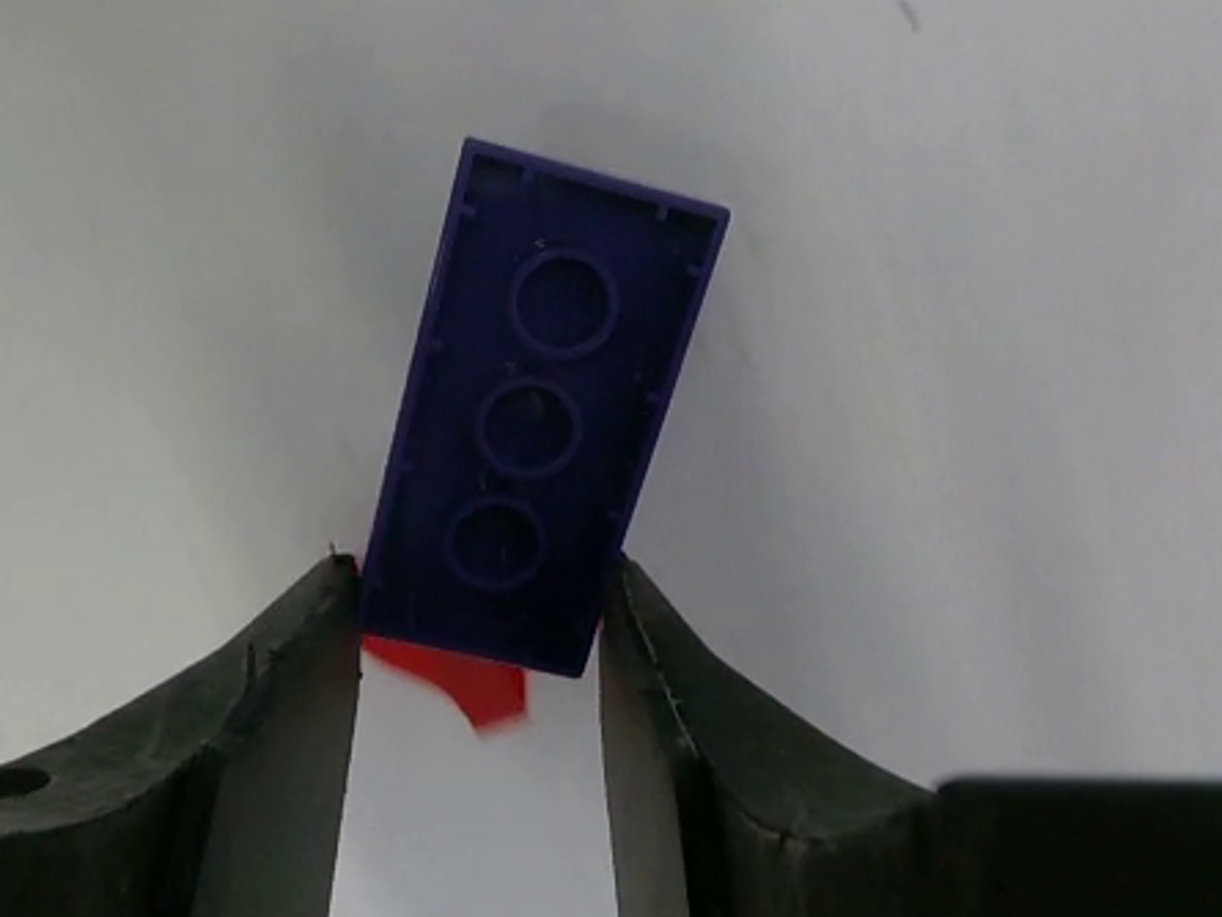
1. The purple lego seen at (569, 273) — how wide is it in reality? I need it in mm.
32 mm, roughly.
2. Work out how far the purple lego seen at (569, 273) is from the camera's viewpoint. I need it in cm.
Around 13 cm.
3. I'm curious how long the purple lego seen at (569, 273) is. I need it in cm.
I'd put the purple lego seen at (569, 273) at 7 cm.
